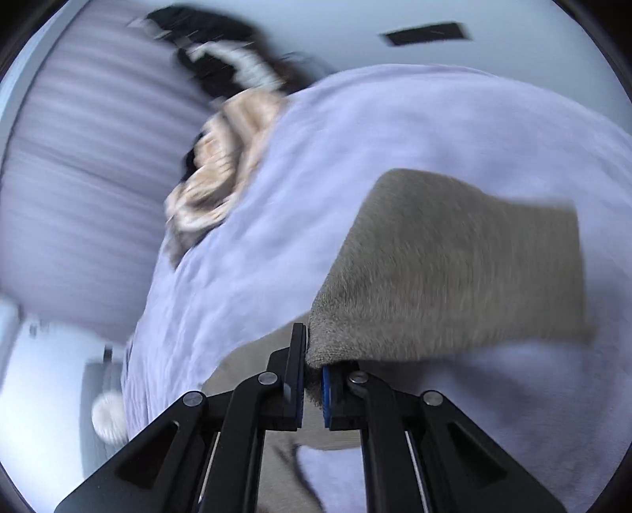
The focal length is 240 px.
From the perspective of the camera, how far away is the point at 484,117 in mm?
116

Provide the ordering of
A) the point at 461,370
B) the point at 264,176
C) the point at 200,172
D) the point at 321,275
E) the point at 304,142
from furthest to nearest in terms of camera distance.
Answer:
the point at 200,172 > the point at 264,176 > the point at 304,142 > the point at 321,275 > the point at 461,370

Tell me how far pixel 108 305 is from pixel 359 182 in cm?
212.0

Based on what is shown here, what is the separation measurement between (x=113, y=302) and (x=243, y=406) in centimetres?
209.2

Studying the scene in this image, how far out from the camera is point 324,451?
0.171 metres

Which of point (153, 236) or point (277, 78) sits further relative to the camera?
point (153, 236)

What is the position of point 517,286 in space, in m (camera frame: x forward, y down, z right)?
(0.093, 0.010, 0.110)

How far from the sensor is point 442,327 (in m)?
0.105

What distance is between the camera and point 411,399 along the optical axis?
0.223 ft

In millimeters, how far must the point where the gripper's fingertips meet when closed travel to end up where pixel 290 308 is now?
128

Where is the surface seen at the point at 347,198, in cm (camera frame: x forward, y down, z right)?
(21.0, -6.3, 3.4)

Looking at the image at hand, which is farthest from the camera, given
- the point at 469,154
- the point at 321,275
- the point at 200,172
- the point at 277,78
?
the point at 277,78

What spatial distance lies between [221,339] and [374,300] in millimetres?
305

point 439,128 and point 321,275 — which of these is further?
point 321,275

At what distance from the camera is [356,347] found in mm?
95

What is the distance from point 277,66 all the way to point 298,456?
1.646 metres

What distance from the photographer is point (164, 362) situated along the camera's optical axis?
0.645 metres

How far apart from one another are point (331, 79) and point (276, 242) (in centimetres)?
24.5

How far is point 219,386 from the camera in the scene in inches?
11.85

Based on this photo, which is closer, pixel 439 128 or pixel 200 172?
pixel 439 128

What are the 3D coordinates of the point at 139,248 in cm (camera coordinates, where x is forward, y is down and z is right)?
(139.0, -14.1, -119.4)

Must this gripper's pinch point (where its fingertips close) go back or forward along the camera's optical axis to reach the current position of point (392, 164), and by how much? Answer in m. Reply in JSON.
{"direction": "forward", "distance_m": 0.047}

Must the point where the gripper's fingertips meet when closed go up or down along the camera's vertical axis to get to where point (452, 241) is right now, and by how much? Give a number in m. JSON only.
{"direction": "up", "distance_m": 0.051}

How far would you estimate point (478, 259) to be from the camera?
0.110 meters

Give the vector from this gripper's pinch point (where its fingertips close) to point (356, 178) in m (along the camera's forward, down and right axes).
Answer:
(0.075, -0.117, 0.041)

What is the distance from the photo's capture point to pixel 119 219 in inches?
48.12

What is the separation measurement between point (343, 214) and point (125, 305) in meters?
2.031
